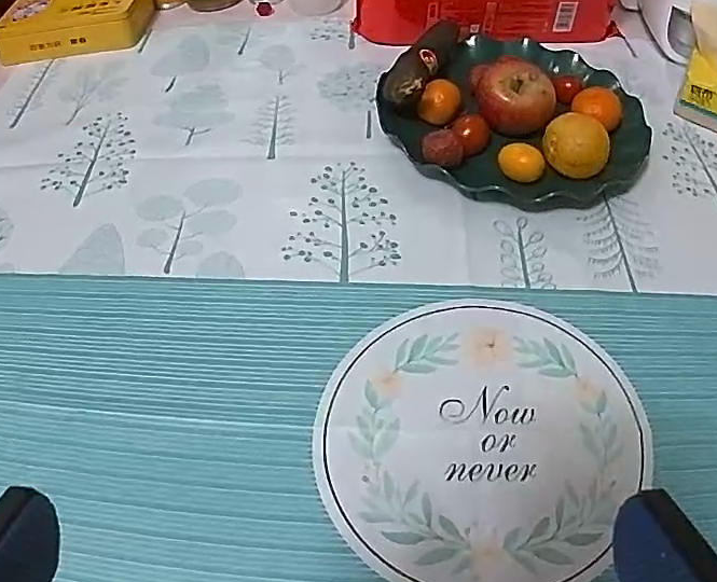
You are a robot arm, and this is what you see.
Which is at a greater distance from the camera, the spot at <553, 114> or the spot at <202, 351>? The spot at <553, 114>
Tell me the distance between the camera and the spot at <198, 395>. 39.7cm
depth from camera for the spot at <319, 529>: 34.3cm
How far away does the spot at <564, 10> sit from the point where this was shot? 62.7cm
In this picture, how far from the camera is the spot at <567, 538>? 33.5cm
